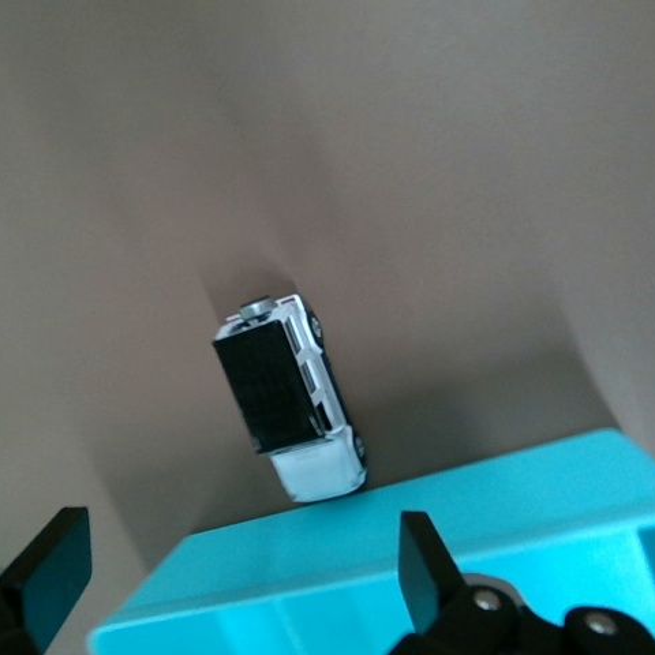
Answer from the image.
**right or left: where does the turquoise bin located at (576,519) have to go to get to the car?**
left

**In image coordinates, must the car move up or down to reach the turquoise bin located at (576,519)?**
down

